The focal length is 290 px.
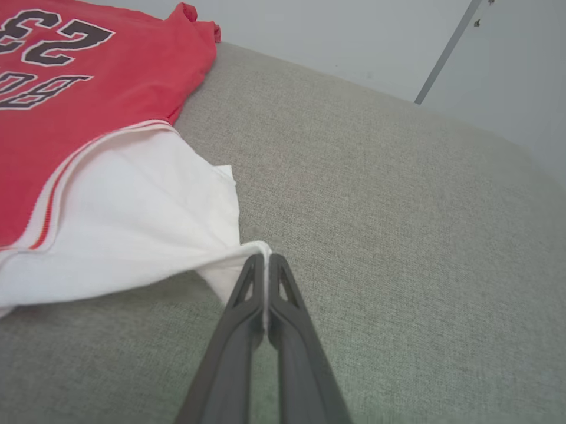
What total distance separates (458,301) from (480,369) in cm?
3.7

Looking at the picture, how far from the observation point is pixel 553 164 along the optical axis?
669 millimetres

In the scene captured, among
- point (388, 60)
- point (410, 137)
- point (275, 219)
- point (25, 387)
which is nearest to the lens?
point (25, 387)

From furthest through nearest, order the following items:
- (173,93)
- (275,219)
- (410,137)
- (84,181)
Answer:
(410,137) → (173,93) → (275,219) → (84,181)

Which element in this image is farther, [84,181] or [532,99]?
[532,99]

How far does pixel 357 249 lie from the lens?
186 mm

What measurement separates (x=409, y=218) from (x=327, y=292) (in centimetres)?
9.5

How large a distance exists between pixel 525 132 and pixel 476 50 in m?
0.22

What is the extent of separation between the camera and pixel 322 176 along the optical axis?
0.724ft

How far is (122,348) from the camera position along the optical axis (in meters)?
0.12

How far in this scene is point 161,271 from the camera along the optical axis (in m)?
0.12

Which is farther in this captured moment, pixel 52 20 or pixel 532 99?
pixel 532 99

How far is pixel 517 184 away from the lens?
1.008 ft

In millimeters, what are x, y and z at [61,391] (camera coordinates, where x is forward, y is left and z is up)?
(110, 90, -73)

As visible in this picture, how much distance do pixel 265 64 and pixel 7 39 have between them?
24.7cm

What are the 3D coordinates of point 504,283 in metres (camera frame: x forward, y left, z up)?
(0.200, -0.145, -0.047)

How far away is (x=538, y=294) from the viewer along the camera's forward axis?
0.20 m

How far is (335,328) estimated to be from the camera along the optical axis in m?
0.15

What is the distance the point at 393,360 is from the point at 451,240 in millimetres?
106

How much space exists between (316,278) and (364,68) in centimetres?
50.7

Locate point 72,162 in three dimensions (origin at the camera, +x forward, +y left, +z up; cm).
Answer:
(14.4, 11.0, 2.6)

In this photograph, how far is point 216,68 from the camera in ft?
0.96

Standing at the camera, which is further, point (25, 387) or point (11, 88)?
point (11, 88)
